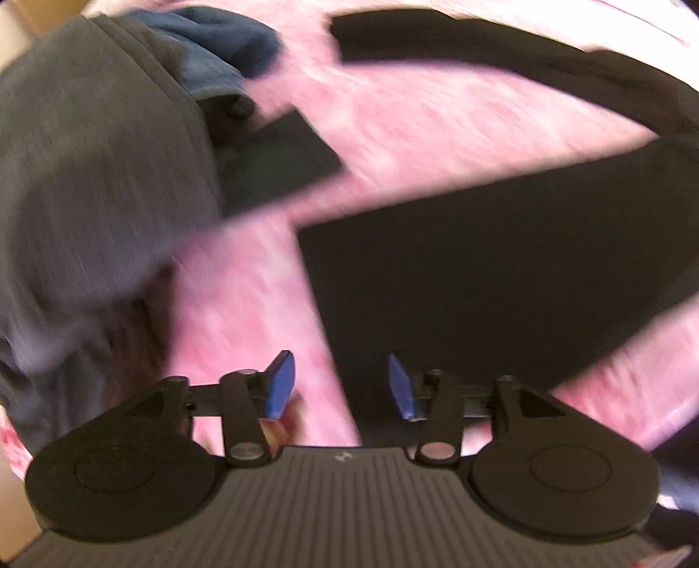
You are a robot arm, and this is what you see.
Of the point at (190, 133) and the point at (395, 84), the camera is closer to the point at (190, 133).
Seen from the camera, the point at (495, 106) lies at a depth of 30.7 cm.
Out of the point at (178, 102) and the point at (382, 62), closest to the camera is the point at (178, 102).
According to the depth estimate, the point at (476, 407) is 9.0 cm from the camera.
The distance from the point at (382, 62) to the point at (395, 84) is 5.1 cm.
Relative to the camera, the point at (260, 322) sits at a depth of 23.7 cm.
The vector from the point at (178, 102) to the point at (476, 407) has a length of 22.7 cm.
